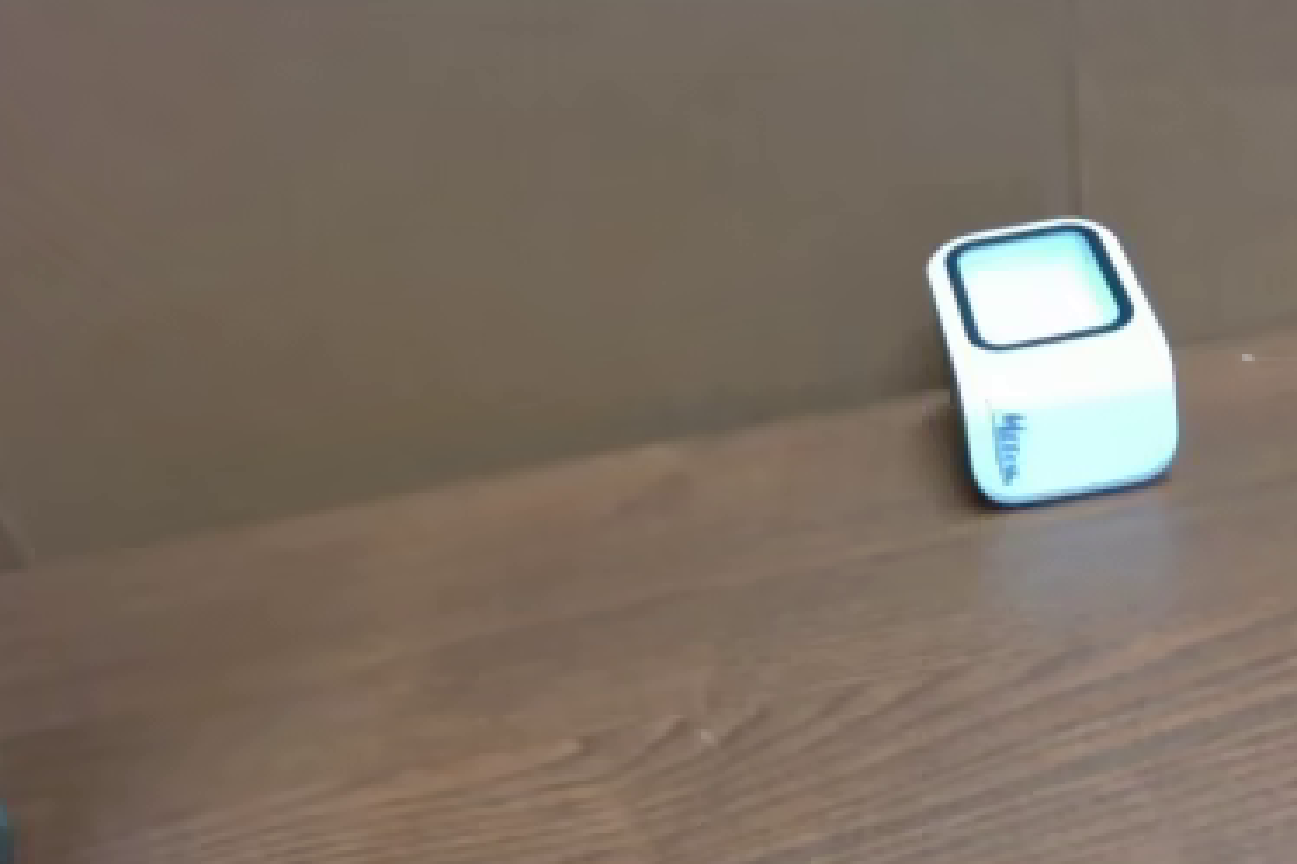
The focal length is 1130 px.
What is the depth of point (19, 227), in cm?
59.4
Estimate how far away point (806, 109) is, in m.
0.56
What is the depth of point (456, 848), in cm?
36.8
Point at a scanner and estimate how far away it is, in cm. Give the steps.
Pixel: (1055, 366)
Edges: (955, 380), (1166, 337)
Span in the image = √((1166 - 955)² + (380 - 337)²) = 215 px
Real span ≈ 9.1 cm
Distance from the camera = focal length · real span / span in the image = 1130 · 9.1 / 215 = 47.8 cm
